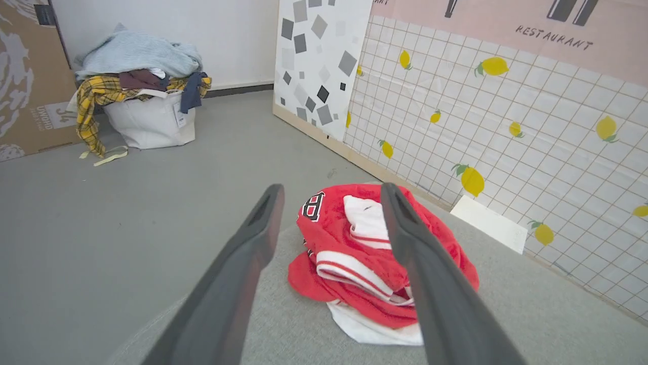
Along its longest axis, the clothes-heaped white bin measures 33.1 centimeters.
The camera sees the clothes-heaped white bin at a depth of 101.6 centimeters.
